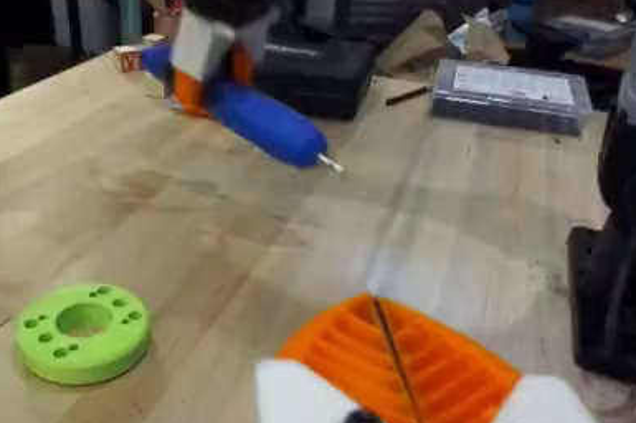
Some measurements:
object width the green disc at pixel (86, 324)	9 centimetres
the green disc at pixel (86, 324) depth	43 centimetres
